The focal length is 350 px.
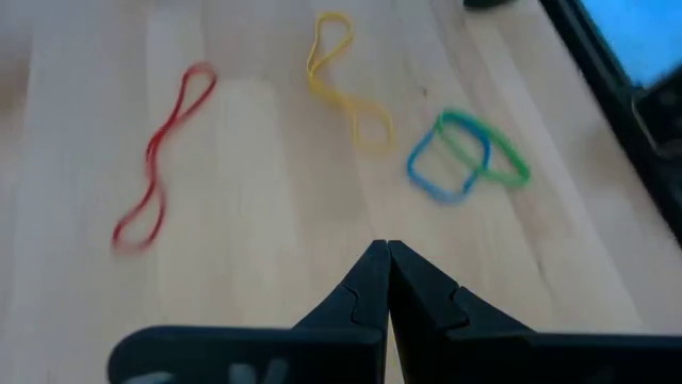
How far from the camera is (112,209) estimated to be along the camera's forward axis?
0.23 m

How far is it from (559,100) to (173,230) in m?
0.29

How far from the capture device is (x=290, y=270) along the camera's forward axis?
216mm

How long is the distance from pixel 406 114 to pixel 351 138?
0.04 m

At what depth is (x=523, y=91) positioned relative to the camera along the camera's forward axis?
259 millimetres

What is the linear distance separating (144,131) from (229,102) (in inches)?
2.57

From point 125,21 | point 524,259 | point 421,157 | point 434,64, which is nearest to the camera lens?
point 524,259

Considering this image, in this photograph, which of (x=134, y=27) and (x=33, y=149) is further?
(x=134, y=27)

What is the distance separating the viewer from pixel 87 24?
0.949 feet

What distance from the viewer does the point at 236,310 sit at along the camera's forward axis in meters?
0.21

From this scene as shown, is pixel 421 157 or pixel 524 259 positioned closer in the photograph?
pixel 524 259

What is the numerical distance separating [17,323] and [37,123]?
5.69 inches

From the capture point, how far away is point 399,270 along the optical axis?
8.4cm

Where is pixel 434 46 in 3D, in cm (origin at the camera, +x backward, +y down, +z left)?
(-27.4, -11.9, -7.2)

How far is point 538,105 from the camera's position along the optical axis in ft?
0.83

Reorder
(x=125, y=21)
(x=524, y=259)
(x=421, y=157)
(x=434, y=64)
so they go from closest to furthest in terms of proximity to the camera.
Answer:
1. (x=524, y=259)
2. (x=421, y=157)
3. (x=434, y=64)
4. (x=125, y=21)

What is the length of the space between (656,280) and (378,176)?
7.20 inches

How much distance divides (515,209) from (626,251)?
0.07 meters

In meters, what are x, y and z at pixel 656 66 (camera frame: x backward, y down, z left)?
(-0.260, -0.098, -0.237)

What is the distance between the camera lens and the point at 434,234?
0.22m

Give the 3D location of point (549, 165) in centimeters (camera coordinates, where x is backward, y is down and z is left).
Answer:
(-23.7, -2.1, -14.2)

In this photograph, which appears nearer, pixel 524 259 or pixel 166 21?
pixel 524 259

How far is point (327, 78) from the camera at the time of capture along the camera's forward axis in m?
0.27
